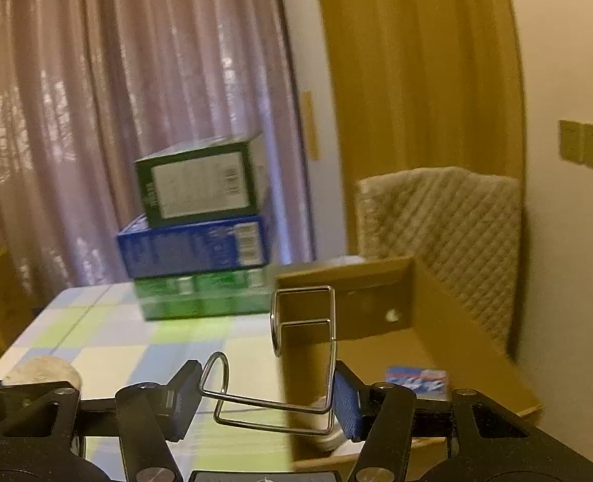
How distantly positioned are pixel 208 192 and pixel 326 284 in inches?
9.68

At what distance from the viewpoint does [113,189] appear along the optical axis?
5.074 ft

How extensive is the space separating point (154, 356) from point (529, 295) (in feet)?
3.04

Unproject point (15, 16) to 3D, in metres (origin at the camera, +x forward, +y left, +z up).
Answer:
(1.215, 1.332, 1.174)

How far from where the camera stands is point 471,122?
793mm

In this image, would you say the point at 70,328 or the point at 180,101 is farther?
the point at 180,101

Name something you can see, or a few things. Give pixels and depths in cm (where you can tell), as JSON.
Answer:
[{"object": "wire hook", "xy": [333, 358]}, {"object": "open cardboard box", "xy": [466, 348], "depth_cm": 38.2}, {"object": "small blue packet", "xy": [416, 380]}]

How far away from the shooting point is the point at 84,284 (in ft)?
5.68

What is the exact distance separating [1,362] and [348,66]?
3.151 feet

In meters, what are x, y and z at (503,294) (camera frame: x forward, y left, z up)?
(0.839, -0.525, -0.121)

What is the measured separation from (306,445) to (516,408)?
22.2cm

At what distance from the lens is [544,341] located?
2.628ft

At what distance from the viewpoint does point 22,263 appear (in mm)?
1649

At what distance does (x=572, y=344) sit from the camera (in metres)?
0.69

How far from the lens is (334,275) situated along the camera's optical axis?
21.04 inches

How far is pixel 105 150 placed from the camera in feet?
4.85

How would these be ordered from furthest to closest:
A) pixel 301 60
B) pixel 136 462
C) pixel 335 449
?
pixel 301 60
pixel 335 449
pixel 136 462

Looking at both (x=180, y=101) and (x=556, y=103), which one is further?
(x=180, y=101)
